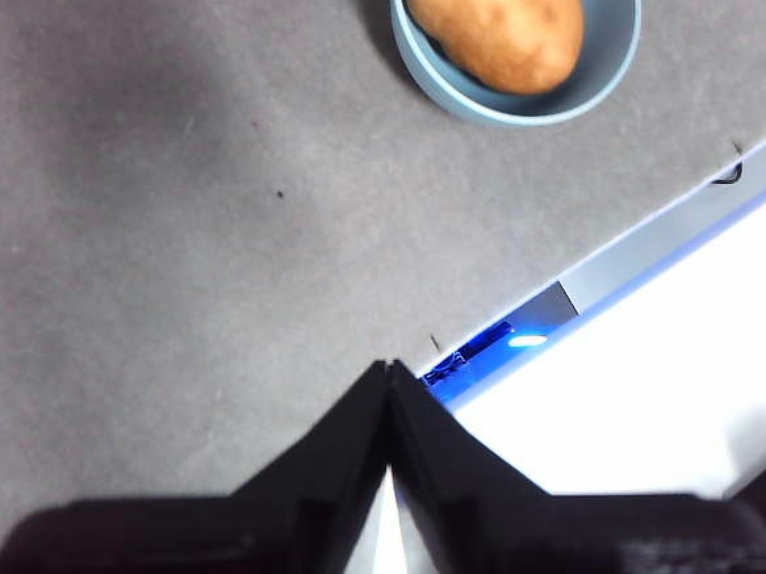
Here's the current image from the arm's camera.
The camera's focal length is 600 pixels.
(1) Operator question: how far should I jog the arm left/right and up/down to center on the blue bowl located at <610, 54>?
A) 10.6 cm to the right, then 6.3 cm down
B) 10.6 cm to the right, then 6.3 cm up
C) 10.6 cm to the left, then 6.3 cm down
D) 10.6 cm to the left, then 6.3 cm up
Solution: B
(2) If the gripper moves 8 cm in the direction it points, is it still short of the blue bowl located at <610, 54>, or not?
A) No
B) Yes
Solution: B
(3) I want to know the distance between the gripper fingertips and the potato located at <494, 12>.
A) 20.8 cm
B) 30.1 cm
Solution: A
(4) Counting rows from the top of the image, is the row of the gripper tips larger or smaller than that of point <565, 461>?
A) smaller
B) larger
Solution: A
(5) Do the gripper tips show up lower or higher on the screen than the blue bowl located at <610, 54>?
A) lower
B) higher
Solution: A
